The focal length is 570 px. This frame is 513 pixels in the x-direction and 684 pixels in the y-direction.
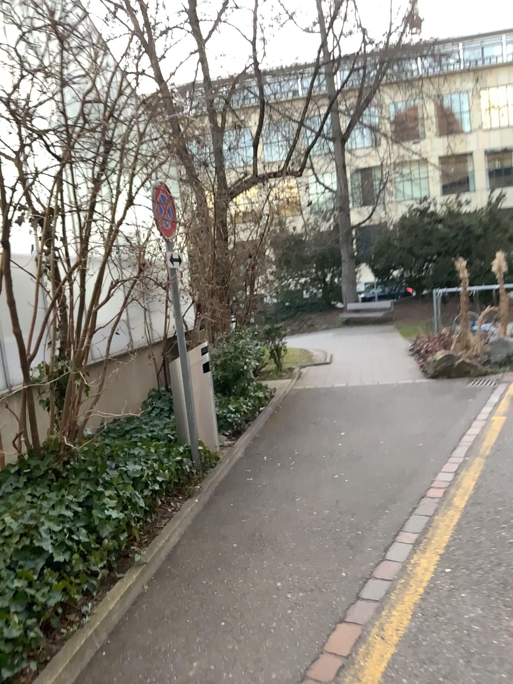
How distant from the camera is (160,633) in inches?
101

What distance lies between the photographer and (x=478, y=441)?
482cm

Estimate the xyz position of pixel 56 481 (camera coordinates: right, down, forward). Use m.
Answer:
(-1.20, 0.88, 3.42)

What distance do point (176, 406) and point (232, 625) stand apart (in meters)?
2.25

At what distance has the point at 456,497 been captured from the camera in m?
3.79

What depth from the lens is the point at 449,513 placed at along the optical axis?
3564 mm

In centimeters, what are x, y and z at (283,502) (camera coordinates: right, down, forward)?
(20, 118, 398)

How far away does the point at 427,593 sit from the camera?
2693 mm

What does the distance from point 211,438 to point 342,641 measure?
247cm

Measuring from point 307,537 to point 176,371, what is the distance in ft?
6.09

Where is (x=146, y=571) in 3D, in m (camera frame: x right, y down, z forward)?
(-0.58, 1.26, 3.02)

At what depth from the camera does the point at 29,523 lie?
2.91 m

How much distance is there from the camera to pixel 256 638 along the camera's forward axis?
2475 millimetres

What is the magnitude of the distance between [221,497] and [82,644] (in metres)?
1.82

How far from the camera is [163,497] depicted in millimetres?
3873

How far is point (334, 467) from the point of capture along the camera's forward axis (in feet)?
15.0

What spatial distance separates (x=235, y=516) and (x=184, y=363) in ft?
4.63
